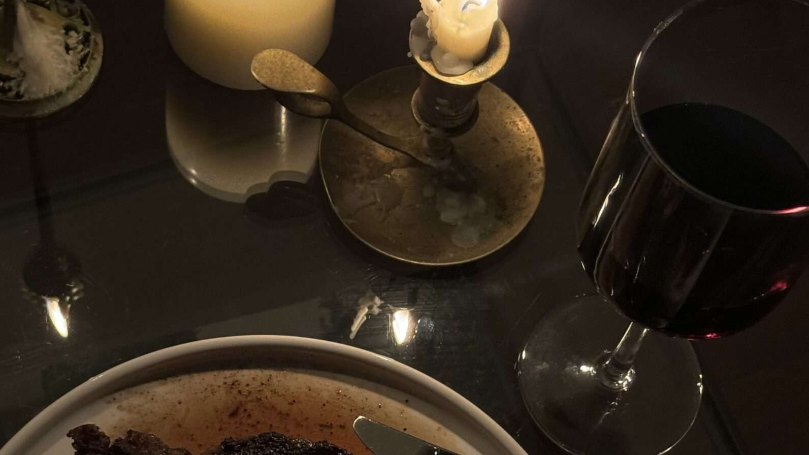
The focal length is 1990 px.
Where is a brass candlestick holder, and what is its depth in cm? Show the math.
Location: (420, 155)
Opposite edges: (252, 69), (535, 206)
Size in pixels = √((535 - 252)² + (206 - 69)²) = 314 px
Real size ≈ 13.3 cm
Distance = focal length · real size / size in pixels = 1990 · 13.3 / 314 = 84.3 cm
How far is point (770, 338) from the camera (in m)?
0.852
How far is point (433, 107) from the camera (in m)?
0.824
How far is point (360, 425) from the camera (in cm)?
76.1
